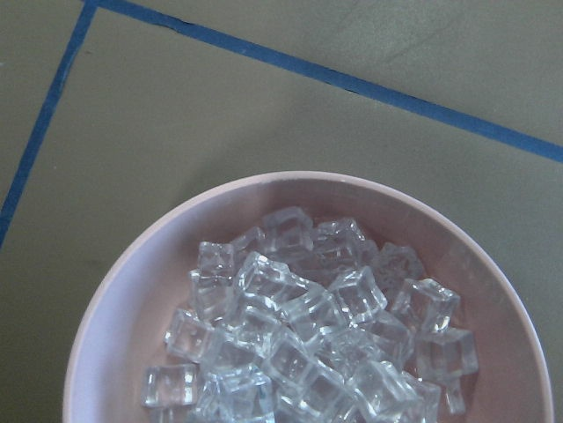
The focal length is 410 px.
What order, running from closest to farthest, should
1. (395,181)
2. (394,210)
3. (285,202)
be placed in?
(394,210) < (285,202) < (395,181)

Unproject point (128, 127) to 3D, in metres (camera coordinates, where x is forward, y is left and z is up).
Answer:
(0.279, 0.105, 0.057)

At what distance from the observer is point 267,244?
0.223m

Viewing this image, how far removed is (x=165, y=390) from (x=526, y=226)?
24.1 cm

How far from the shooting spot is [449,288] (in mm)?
211

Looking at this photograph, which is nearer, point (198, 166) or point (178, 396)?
point (178, 396)

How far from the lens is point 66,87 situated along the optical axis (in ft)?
0.926

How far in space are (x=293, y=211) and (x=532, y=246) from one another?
0.163 meters

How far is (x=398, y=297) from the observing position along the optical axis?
21.2cm

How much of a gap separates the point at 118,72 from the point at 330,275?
0.657ft

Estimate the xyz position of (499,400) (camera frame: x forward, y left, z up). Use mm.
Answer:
(190, -102, -89)

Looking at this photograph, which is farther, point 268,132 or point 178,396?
point 268,132

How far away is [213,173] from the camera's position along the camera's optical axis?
27.4 centimetres

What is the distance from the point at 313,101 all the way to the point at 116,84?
0.447 feet

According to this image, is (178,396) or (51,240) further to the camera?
(51,240)

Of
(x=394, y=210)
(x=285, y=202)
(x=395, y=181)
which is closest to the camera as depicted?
(x=394, y=210)

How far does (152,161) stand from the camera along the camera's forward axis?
0.277 meters

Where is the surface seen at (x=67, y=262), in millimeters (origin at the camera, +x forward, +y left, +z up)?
(276, 146, -35)

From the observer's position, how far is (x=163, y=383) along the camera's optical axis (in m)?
0.219

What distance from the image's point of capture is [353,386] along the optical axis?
0.658 ft

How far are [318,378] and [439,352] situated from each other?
6.4cm

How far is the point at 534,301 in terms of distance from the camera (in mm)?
260

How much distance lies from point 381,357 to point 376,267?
46 mm
